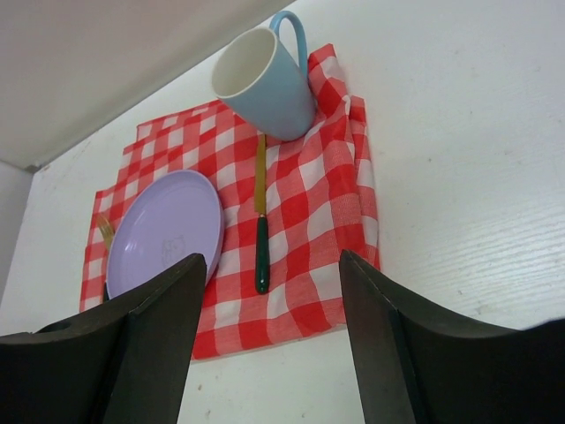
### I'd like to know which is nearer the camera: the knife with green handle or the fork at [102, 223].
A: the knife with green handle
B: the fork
A

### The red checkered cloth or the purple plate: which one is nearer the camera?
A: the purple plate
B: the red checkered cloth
B

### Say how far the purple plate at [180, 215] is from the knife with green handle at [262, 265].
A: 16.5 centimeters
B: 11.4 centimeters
A

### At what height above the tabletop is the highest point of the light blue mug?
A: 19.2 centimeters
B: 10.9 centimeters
B

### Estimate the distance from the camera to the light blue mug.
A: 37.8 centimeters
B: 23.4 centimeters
A

